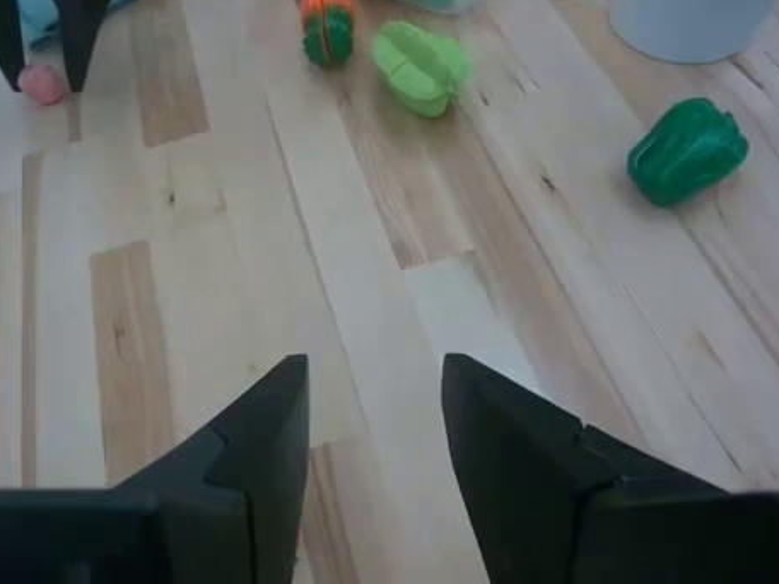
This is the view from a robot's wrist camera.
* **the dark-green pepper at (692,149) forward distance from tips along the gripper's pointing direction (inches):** 8
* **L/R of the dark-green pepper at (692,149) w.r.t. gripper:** right
